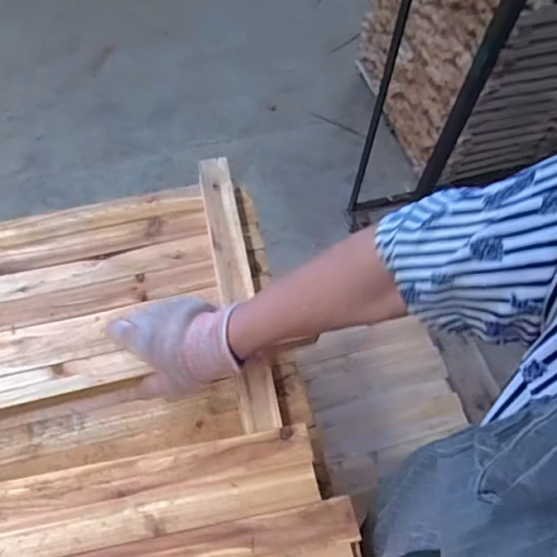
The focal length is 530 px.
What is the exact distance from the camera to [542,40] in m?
1.85

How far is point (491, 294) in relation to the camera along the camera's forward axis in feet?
1.07

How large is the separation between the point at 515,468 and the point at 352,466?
1185 mm

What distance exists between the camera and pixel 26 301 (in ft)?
2.23

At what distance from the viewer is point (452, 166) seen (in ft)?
8.41

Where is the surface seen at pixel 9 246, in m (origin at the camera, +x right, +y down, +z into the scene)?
(-0.379, -0.045, 0.711)

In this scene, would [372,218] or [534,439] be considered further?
[372,218]

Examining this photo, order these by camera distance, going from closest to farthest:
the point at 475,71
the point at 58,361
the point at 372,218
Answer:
1. the point at 58,361
2. the point at 475,71
3. the point at 372,218

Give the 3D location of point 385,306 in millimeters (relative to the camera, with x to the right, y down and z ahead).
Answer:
(89, 24, 455)

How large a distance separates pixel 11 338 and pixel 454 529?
57.1 centimetres

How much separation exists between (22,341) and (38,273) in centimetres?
9.8

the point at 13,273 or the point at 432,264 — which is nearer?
the point at 432,264

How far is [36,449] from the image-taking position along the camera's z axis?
1.970ft

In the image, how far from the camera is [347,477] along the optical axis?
4.314 ft

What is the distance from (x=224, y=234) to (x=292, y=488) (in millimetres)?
331

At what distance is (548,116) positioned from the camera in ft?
7.66

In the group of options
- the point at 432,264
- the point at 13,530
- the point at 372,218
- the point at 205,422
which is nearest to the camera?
the point at 432,264

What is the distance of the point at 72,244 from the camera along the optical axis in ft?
2.36

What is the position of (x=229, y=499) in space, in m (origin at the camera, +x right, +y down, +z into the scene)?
(-0.051, 0.226, 0.530)

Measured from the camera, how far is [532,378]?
0.903ft

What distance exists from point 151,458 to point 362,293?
0.30 meters

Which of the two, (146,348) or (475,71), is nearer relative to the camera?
(146,348)

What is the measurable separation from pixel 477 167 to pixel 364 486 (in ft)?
5.96
